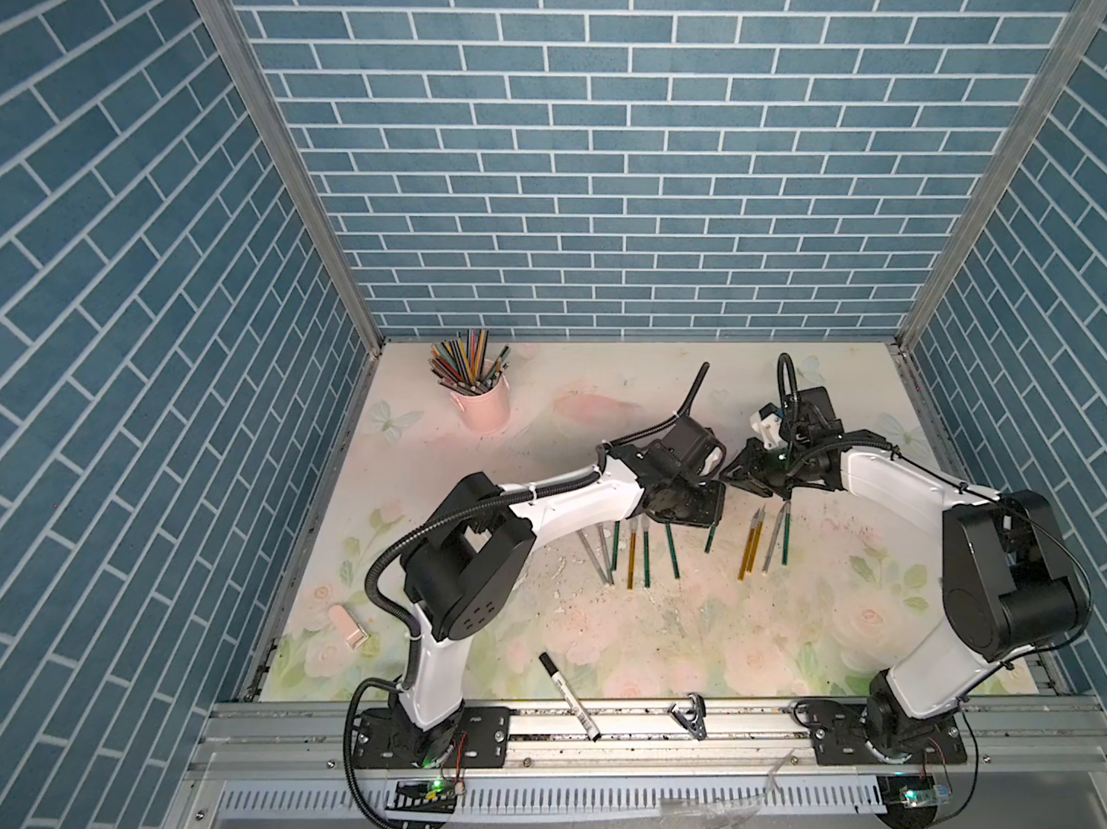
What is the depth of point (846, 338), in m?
1.281
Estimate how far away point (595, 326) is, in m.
1.252
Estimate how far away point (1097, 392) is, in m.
0.779
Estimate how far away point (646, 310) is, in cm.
120.5
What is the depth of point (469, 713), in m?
0.764
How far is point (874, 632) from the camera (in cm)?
84.5
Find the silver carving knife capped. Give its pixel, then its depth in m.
(774, 543), 0.933 m
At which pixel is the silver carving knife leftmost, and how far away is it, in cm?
(599, 552), 92.4 cm
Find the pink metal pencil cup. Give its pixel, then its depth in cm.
(490, 412), 103.4 cm
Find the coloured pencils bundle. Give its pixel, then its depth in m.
(459, 364), 1.003 m
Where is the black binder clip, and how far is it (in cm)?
(693, 720), 76.0 cm
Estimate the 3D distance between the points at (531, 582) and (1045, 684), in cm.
78.2
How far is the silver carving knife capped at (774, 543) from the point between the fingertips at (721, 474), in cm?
14.6
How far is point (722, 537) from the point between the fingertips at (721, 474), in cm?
11.0
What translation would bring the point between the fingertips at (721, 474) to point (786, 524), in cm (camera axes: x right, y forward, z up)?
11.7, 2.7, -8.9
